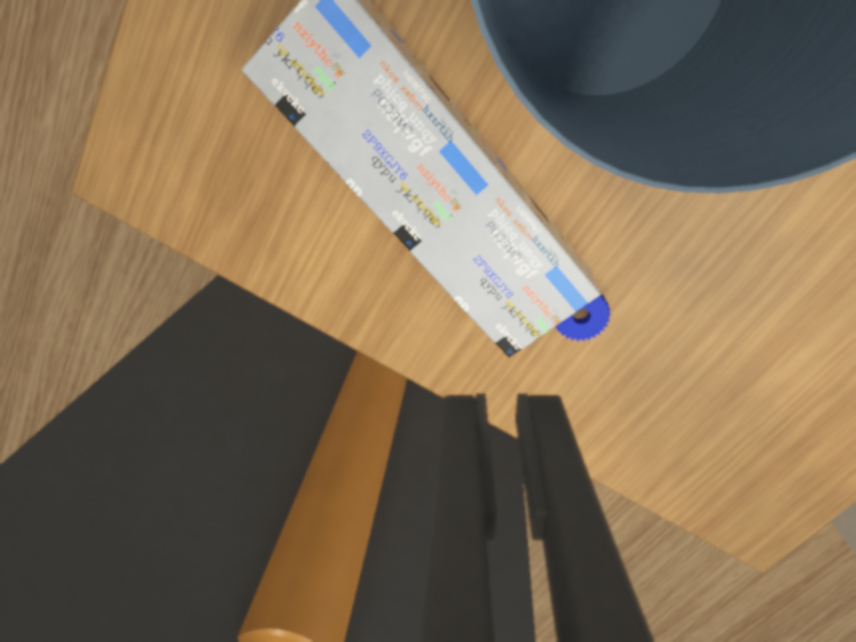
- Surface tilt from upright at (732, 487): 90°
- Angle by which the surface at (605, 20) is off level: 0°
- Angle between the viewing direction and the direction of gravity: 26°
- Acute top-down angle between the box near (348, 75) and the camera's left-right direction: 48°
